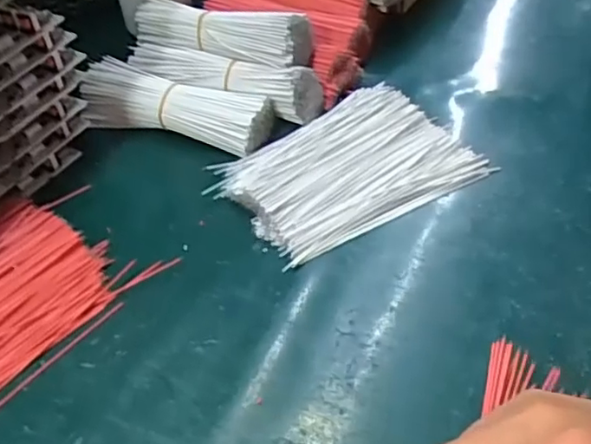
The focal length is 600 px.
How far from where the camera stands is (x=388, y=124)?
1.380 feet

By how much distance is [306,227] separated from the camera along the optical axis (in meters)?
0.370

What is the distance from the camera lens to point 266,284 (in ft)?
1.155

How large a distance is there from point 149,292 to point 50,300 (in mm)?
55

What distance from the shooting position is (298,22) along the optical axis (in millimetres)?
430

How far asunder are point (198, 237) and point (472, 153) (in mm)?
192

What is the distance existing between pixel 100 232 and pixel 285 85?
0.163 metres

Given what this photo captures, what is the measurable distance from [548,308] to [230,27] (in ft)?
0.965

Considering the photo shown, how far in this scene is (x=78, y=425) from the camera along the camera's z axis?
0.973ft

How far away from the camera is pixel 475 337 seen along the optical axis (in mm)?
316

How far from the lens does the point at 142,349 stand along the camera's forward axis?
32.5 cm

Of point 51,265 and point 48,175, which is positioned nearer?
point 51,265

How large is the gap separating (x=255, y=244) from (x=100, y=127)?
171 millimetres

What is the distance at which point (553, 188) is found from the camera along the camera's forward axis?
386 millimetres

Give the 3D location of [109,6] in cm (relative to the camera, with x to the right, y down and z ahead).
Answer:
(-17.5, -20.3, 56.8)

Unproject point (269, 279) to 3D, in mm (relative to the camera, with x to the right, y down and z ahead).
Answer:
(-16, 34, 354)

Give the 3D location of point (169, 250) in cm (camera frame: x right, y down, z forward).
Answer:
(-7.9, 1.8, 37.6)

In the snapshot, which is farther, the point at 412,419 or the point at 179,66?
the point at 179,66

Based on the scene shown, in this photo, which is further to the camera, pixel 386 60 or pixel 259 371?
pixel 386 60

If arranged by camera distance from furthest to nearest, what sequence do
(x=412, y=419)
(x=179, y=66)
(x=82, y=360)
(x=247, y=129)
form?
(x=179, y=66) → (x=247, y=129) → (x=82, y=360) → (x=412, y=419)

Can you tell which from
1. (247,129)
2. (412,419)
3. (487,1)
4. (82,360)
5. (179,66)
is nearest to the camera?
(412,419)

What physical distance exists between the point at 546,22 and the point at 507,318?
311 millimetres

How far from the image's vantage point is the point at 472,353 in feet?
1.016
